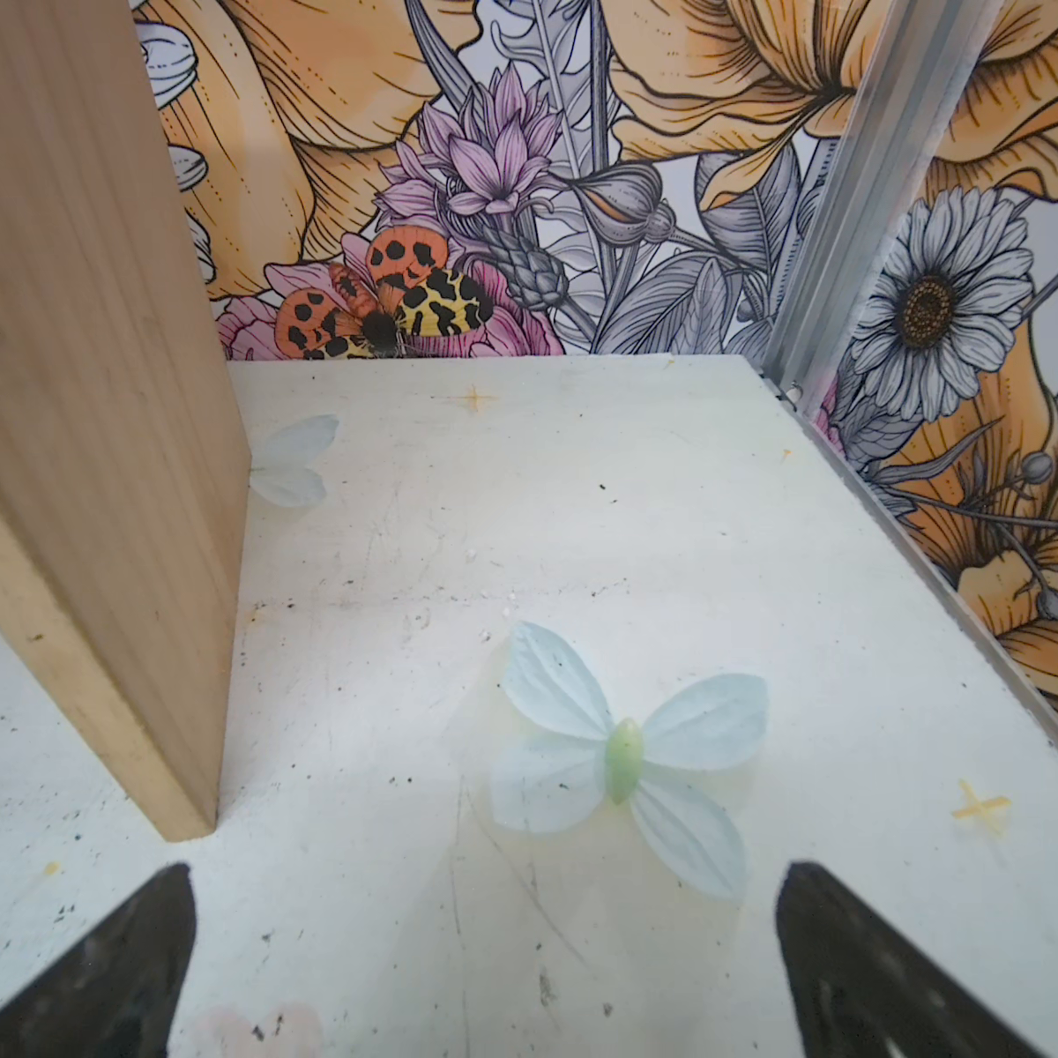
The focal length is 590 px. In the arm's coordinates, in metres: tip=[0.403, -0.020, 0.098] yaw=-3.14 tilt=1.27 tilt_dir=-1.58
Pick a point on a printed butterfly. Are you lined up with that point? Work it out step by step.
Printed butterfly: at (622, 770)
Spot straight below the gripper: (475, 1028)
Offset right in the picture ≈ 0.052 m
Offset up in the picture ≈ 0.070 m
Picture right, in the arm's axes = (cos(yaw), sin(yaw)) = (cos(-3.14), sin(-3.14)) = (-1.000, -0.002)
Picture up, in the arm's axes = (-sin(yaw), cos(yaw)) = (0.002, -1.000)
Move = offset right * picture right + offset up * picture up = 0.052 * (-1.000, -0.002) + 0.070 * (0.002, -1.000) = (-0.052, -0.070) m
Goal = tip + move = (0.403, -0.020) + (-0.052, -0.070) = (0.351, -0.090) m
Distance to move = sqrt((-0.052)^2 + (-0.070)^2) = 0.087 m
Lined up (within 0.02 m)? 0.087 >= 0.02, so no
